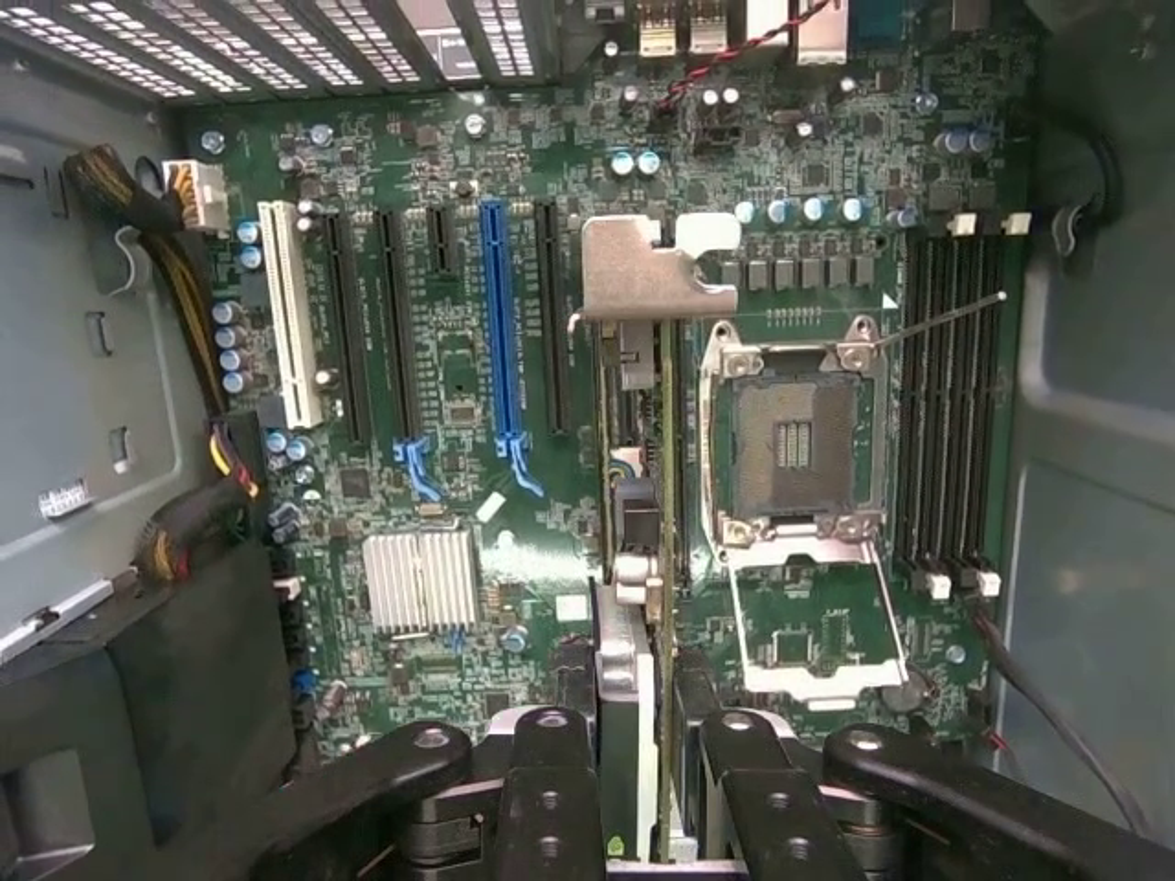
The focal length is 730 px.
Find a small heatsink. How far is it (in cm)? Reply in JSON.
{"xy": [419, 579], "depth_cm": 30.5}
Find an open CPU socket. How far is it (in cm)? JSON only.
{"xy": [792, 443], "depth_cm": 29.7}
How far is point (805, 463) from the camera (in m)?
0.299
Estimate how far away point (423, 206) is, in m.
0.279
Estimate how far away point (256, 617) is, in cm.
27.2
